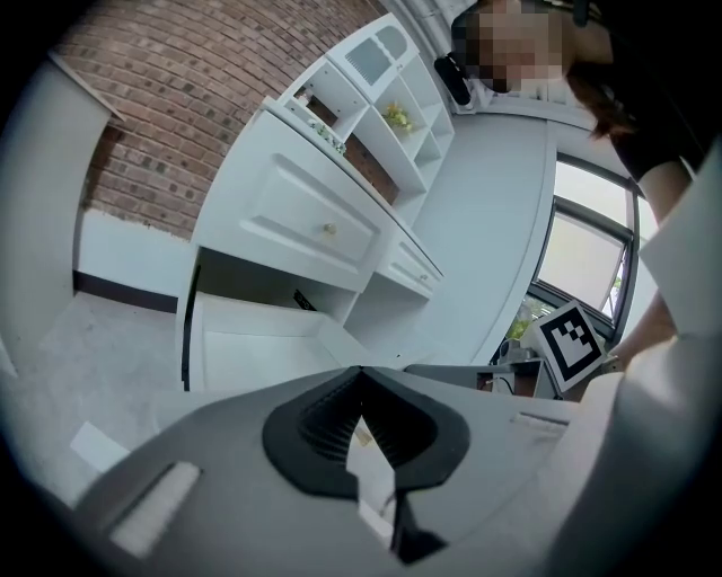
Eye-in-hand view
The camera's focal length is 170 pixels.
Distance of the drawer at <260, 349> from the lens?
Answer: roughly 319 millimetres
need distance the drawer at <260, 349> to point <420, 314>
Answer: roughly 865 millimetres
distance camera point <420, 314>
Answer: roughly 970 millimetres
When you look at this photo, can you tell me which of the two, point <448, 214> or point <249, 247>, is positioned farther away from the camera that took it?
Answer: point <448, 214>
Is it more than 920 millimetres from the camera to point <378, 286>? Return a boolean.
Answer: true
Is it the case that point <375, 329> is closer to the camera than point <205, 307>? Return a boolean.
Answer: false
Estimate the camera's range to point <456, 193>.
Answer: roughly 1195 millimetres
